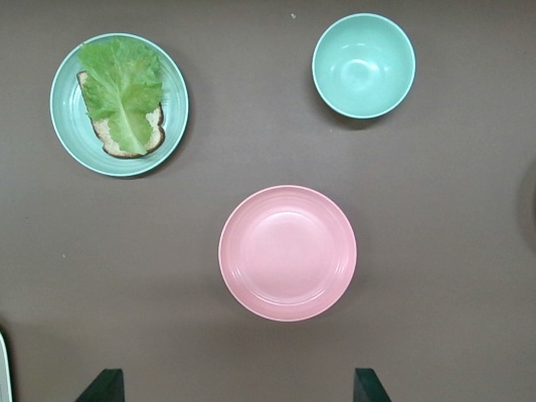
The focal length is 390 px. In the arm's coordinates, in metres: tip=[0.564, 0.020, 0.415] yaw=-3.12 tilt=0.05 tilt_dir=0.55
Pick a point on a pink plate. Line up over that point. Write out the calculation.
Pink plate: pixel (288, 252)
Spot straight below the gripper: (269, 240)
Gap right in the image ≈ 0.027 m
Gap up in the image ≈ -0.019 m
Image right, in the arm's axes = (cos(yaw), sin(yaw)) = (cos(-3.12), sin(-3.12)) = (-1.000, -0.022)
Image up, in the arm's axes = (-sin(yaw), cos(yaw)) = (0.022, -1.000)
Move = gap right × image right + gap up × image up = 0.027 × (-1.000, -0.022) + (-0.019) × (0.022, -1.000) = (-0.027, 0.018) m
Goal = tip + move = (0.564, 0.020) + (-0.027, 0.018) = (0.537, 0.038) m
Distance to move = √((-0.027)² + 0.018²) = 0.032 m
Lined up already (within 0.02 m)? 0.032 ≥ 0.02, so no
